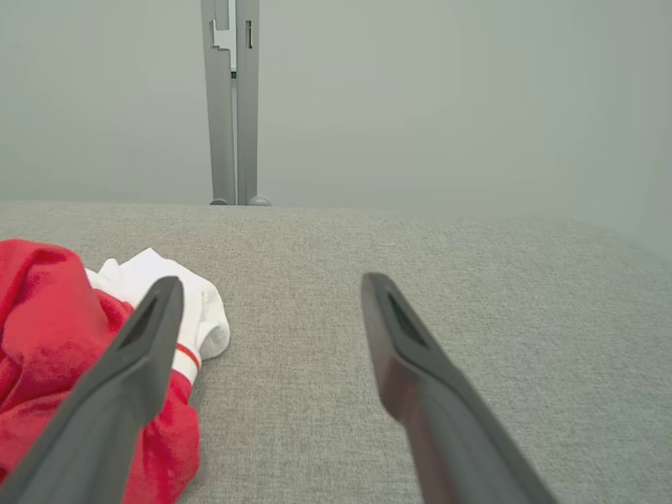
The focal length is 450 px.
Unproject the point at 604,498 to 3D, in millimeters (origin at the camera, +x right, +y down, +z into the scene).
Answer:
(117, 109, 216)

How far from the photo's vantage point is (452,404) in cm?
7.8

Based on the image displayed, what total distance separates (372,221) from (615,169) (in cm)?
53.0

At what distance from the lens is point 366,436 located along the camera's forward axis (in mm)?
220

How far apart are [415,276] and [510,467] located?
280 mm

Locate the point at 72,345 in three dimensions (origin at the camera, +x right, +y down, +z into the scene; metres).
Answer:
(-0.091, 0.033, 0.143)

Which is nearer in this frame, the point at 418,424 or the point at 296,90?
the point at 418,424

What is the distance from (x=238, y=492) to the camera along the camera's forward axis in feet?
0.608

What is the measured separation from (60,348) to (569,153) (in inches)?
30.38

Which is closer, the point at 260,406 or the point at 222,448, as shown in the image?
the point at 222,448

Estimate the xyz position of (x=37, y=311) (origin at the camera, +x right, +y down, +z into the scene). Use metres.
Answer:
(-0.107, 0.022, 0.146)

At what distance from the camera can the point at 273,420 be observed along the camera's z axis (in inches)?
8.59

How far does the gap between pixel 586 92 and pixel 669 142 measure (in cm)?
16.2

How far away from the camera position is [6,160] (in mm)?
653

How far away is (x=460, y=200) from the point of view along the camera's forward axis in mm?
772

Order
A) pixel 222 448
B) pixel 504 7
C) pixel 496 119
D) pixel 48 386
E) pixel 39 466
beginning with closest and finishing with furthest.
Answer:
pixel 39 466
pixel 48 386
pixel 222 448
pixel 504 7
pixel 496 119

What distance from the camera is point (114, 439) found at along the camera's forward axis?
6.4 centimetres

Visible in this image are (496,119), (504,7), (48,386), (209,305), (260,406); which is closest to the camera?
(48,386)

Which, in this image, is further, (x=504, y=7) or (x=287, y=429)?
(x=504, y=7)

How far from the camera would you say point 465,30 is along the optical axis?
2.104ft

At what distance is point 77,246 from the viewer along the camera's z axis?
32.5 centimetres

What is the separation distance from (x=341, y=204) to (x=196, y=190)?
241mm

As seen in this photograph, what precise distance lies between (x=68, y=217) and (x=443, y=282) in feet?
1.065
